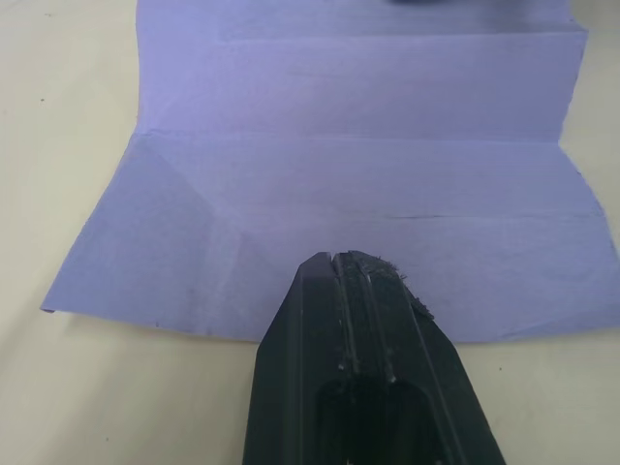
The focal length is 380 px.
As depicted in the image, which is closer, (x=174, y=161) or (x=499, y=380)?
(x=499, y=380)

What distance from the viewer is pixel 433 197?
11.4cm

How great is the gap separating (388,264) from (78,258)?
7.8cm

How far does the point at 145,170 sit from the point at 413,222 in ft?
0.28

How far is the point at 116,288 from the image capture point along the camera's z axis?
0.09 m

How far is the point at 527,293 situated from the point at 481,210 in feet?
0.09

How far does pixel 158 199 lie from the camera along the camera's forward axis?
0.368 feet

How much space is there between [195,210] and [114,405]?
0.178 feet

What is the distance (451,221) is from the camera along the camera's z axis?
0.11m

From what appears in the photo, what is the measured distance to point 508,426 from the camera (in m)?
0.08

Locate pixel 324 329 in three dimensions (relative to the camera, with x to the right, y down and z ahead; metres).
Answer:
(0.002, 0.016, 0.062)

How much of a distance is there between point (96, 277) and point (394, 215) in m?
0.08

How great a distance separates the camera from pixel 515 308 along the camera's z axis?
93 mm

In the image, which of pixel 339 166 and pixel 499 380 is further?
pixel 339 166

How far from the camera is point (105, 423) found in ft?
0.28

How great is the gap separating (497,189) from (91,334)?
0.385 feet

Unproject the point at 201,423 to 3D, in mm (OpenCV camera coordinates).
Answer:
(-24, 42, 83)

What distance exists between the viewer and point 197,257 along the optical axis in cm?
10.3

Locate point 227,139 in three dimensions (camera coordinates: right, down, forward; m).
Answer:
(-0.028, -0.032, 0.130)

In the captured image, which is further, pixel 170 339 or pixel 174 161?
pixel 174 161

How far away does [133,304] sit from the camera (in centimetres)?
9.2
